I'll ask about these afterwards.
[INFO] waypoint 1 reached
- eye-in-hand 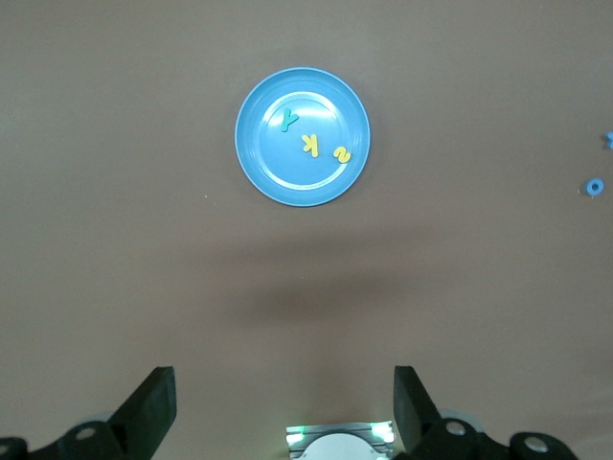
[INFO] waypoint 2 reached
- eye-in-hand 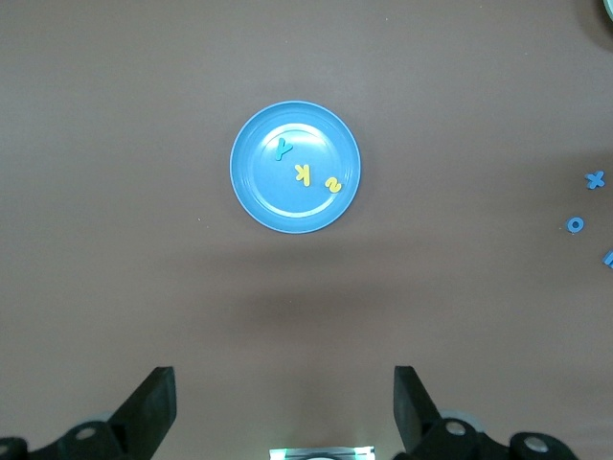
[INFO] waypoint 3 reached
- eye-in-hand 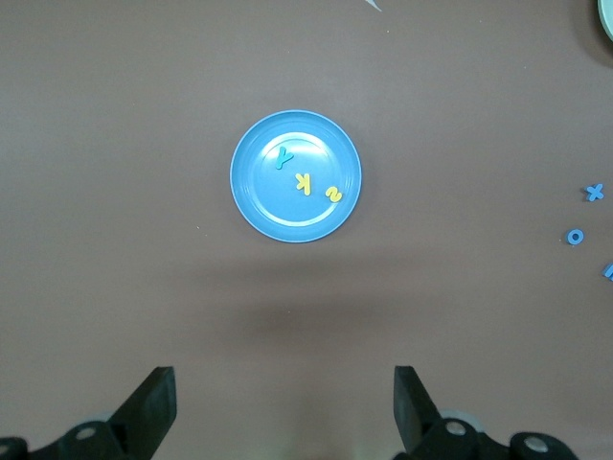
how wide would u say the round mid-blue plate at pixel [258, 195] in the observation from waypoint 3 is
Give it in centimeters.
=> Approximately 19.8 cm.
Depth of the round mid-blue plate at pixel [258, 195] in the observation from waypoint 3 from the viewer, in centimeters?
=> 57.8 cm.
